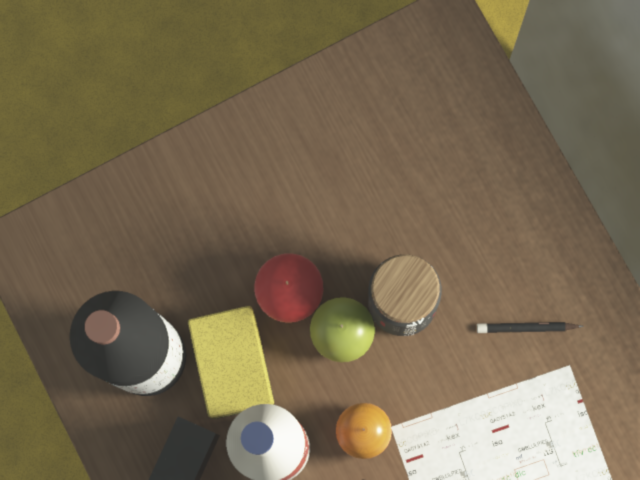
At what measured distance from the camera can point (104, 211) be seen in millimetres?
1772

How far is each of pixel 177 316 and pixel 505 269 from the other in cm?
37.2

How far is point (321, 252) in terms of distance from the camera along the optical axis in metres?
1.76

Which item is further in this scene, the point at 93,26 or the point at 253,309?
the point at 93,26

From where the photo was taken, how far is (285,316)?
5.556 feet

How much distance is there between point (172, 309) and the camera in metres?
1.75

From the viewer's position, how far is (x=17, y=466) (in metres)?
2.34

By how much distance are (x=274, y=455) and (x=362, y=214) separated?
370 millimetres

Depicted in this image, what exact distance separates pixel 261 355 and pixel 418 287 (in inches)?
7.89

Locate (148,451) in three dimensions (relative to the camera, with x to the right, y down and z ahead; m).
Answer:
(-0.190, 0.235, 1.726)

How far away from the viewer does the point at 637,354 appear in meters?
1.73

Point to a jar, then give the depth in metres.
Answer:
(404,294), 1.622 metres

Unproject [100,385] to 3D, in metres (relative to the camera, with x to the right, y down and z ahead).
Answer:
(-0.245, 0.163, 1.739)

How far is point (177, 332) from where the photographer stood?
1.73 metres

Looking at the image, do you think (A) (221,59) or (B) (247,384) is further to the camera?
(A) (221,59)

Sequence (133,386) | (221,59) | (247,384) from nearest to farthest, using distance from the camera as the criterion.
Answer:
(133,386) < (247,384) < (221,59)

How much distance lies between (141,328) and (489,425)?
1.454 feet

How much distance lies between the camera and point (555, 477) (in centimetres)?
170.8
